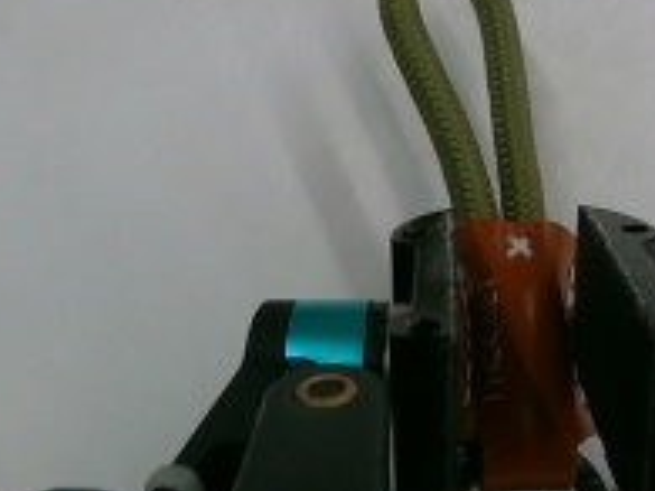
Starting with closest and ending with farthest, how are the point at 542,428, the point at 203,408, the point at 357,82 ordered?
1. the point at 542,428
2. the point at 203,408
3. the point at 357,82

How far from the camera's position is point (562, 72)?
153mm

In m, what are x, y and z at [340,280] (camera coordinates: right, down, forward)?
(0.003, 0.007, 0.142)

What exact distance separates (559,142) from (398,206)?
36 mm

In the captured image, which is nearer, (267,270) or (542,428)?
(542,428)

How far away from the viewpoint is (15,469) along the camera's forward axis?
14.0 centimetres

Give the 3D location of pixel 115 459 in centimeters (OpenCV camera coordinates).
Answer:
(-3.7, 3.8, 13.7)

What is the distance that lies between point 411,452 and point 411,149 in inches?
3.38

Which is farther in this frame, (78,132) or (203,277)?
(78,132)

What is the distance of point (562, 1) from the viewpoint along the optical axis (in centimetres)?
16.1

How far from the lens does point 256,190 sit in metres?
0.156

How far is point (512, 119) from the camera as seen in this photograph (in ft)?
0.379

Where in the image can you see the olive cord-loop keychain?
(515,348)

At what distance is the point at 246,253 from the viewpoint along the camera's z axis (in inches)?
5.89

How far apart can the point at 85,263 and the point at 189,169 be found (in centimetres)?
2.8

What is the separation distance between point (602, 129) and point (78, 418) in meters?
0.116

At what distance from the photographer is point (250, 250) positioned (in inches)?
5.90

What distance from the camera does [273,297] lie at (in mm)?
144
